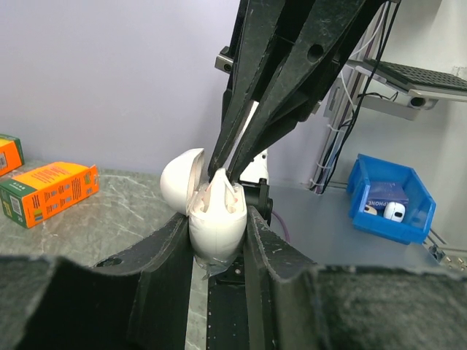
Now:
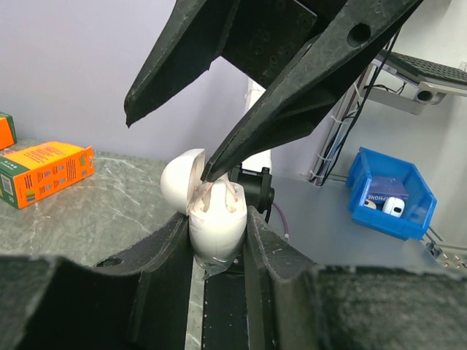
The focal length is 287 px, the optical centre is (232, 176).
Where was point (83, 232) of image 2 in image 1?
[89, 248]
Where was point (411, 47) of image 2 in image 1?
[401, 56]
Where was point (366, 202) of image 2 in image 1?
[366, 208]
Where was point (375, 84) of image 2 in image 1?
[368, 92]
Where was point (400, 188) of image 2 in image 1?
[400, 193]
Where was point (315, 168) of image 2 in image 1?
[315, 176]
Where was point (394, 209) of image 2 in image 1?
[395, 214]
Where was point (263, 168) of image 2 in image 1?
[260, 179]
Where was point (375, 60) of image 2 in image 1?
[364, 71]
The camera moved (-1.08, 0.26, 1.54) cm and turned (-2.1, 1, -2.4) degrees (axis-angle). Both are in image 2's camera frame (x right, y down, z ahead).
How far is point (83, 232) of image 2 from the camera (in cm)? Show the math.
Match in image 1: (89, 248)
Lens distortion: small
Without the rotation = (89, 248) rotated by (2.1, -1, 2.4) degrees = (81, 231)
Shift in x = 81 - 83 = -2 px, too small to triangulate
Depth ≈ 48.2 cm
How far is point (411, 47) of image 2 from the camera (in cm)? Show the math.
Match in image 1: (401, 56)
Lens distortion: small
Without the rotation = (401, 56) rotated by (2.1, -1, 2.4) degrees = (402, 52)
Shift in x = 402 - 411 = -9 px, too small to triangulate
Depth ≈ 67.4 cm
